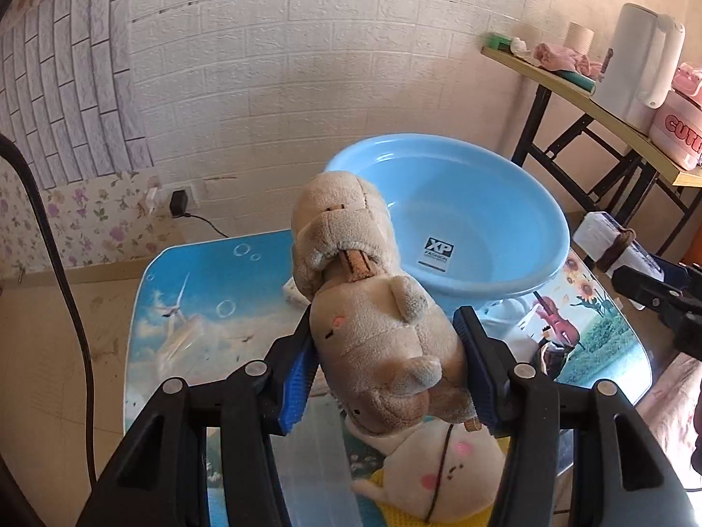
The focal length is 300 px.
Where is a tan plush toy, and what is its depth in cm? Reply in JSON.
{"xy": [390, 351], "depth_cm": 8.1}
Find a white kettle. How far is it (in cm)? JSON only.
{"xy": [621, 89], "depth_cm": 32.4}
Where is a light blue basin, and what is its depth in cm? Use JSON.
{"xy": [481, 233], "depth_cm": 36.7}
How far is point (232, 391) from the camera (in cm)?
6.2
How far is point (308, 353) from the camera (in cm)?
8.7
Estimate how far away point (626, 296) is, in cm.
14.4
